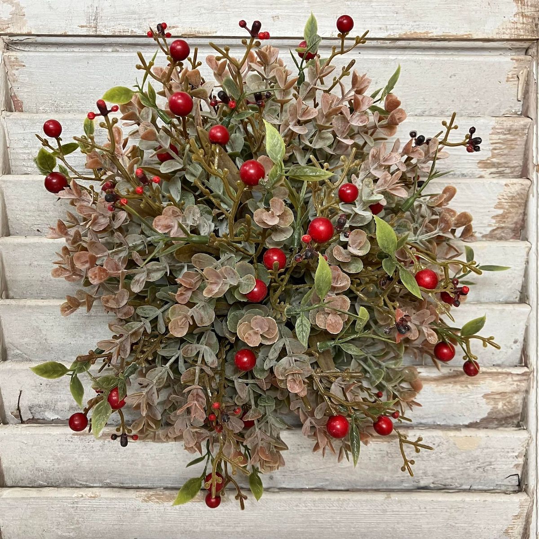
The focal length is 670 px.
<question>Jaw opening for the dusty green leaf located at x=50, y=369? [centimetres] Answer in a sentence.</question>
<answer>For the dusty green leaf located at x=50, y=369, the width is 1.0 centimetres.</answer>
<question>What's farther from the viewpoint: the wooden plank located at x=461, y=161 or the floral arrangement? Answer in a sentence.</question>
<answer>As for the wooden plank located at x=461, y=161 and the floral arrangement, the farther away is the wooden plank.</answer>
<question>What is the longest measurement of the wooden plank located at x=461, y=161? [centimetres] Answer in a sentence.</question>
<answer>Lengthwise, the wooden plank located at x=461, y=161 comes in at around 33.5 centimetres.</answer>
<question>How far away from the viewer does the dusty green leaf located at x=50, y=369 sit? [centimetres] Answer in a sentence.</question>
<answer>The range from the camera to the dusty green leaf located at x=50, y=369 is 37.2 centimetres.</answer>
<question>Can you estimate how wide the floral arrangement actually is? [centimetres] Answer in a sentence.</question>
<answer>The real width of the floral arrangement is roughly 26.1 centimetres.</answer>
